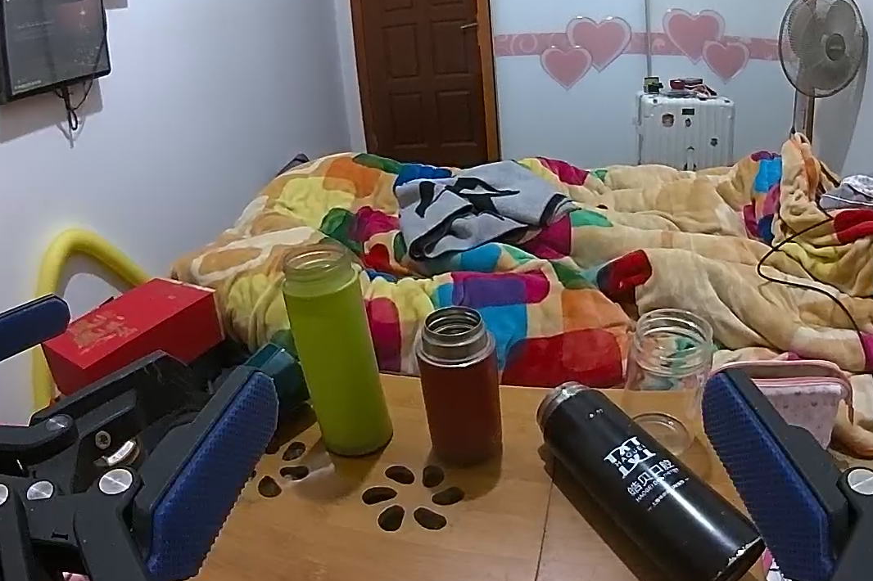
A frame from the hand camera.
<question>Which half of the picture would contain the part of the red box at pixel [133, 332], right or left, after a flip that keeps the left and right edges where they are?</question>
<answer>Left.</answer>
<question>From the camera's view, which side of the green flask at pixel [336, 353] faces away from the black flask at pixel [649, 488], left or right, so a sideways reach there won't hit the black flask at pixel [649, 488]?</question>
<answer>Left.</answer>
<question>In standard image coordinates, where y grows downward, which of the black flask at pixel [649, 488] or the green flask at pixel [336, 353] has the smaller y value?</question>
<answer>The green flask.</answer>
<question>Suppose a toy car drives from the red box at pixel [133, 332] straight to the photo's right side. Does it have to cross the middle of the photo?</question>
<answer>Yes.</answer>
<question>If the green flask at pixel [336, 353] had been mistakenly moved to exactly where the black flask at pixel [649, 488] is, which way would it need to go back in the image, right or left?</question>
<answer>Left.</answer>
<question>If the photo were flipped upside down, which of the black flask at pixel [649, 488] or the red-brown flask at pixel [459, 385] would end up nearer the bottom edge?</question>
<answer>The red-brown flask.</answer>
